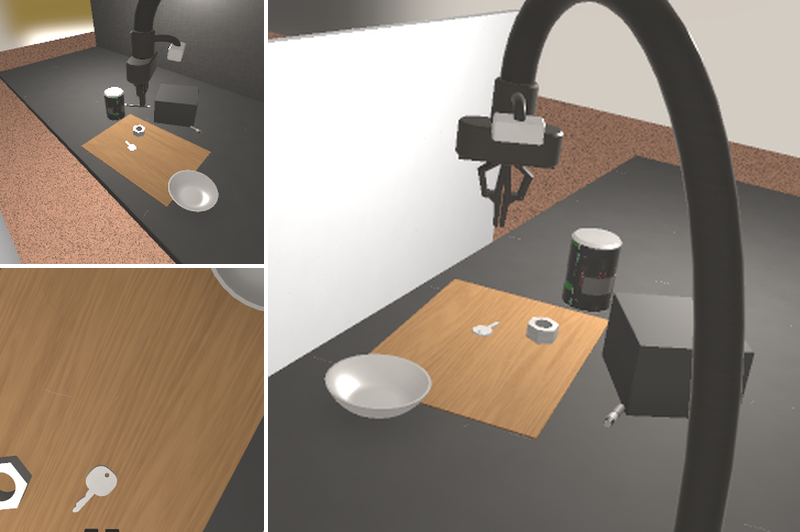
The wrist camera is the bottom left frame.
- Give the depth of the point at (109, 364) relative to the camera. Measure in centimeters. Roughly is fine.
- 30cm
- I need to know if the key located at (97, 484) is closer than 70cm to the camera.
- Yep
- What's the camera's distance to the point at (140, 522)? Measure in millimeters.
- 319mm
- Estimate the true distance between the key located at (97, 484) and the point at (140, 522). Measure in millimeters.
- 52mm
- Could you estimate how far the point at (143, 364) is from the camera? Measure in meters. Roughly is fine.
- 0.30m
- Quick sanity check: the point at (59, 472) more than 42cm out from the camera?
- Nope
